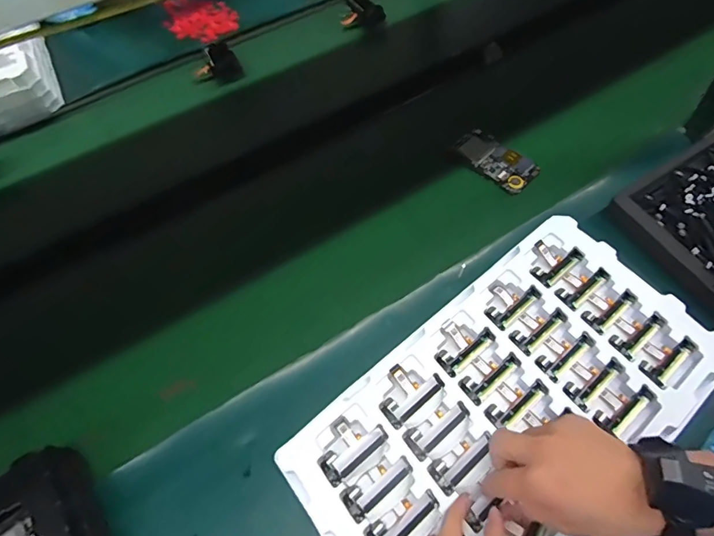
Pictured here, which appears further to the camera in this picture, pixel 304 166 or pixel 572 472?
pixel 304 166

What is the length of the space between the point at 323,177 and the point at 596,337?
43.2 centimetres

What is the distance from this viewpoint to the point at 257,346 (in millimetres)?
664

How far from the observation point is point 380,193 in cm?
68.2

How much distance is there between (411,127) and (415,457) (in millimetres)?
433

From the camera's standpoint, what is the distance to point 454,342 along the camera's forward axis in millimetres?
505

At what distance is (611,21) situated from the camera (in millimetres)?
968

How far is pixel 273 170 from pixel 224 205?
0.086 m

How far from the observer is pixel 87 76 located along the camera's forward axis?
0.929m

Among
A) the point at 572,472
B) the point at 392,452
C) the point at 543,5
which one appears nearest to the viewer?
the point at 572,472

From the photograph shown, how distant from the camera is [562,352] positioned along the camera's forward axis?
483mm

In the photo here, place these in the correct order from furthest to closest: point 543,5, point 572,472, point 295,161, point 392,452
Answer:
1. point 543,5
2. point 295,161
3. point 392,452
4. point 572,472

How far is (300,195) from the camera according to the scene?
688 millimetres

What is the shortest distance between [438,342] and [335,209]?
284 mm

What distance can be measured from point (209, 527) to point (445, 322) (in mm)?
306

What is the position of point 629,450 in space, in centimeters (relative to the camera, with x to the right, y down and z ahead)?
(22.1, 14.7, 35.5)

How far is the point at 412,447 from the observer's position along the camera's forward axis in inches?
18.04

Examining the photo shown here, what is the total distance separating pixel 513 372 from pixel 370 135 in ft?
1.260

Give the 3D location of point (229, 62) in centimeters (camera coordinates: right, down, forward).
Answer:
(-22.6, -37.3, 82.0)

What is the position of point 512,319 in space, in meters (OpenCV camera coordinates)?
(0.181, 0.058, 0.510)

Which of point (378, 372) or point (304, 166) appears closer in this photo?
point (378, 372)

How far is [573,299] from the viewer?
1.648 feet

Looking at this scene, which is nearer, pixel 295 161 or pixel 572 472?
pixel 572 472
